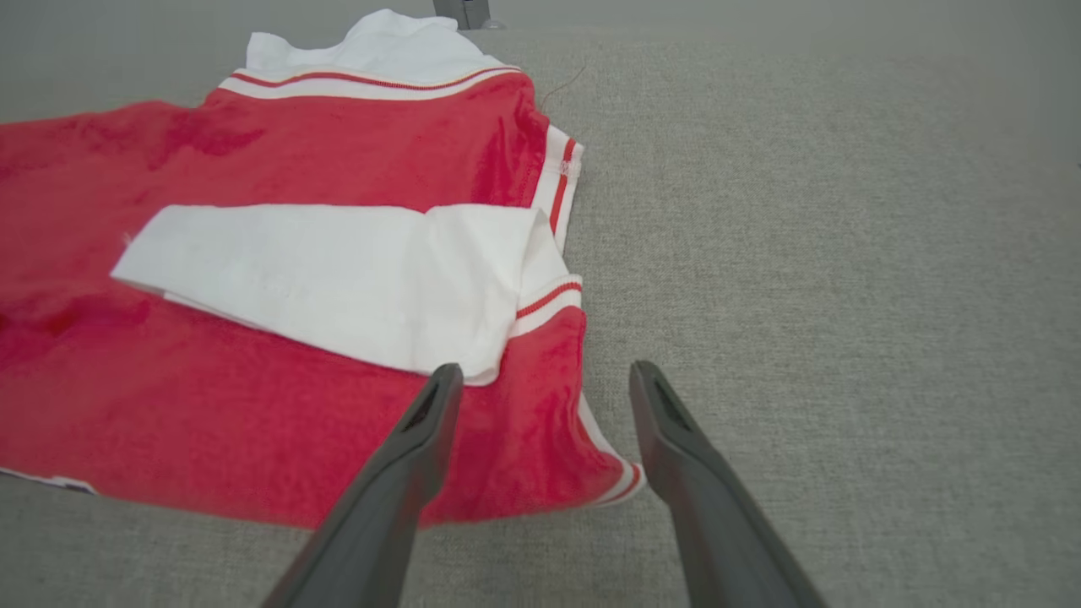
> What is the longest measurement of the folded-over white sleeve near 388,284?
12.6 cm
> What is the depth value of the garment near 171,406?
13.1 cm
